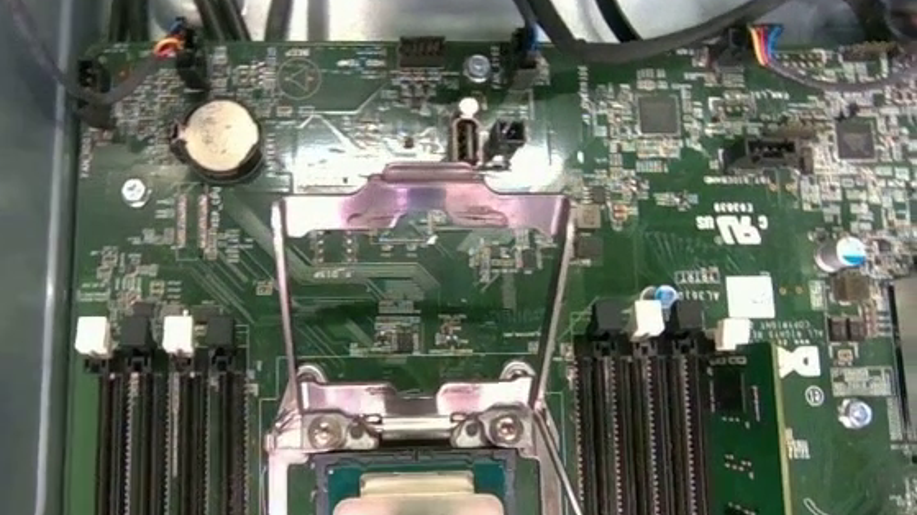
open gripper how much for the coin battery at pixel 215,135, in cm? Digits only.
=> 2.4
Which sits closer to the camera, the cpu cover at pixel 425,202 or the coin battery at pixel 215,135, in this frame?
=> cpu cover
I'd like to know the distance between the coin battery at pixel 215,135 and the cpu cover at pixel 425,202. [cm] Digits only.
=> 7.2
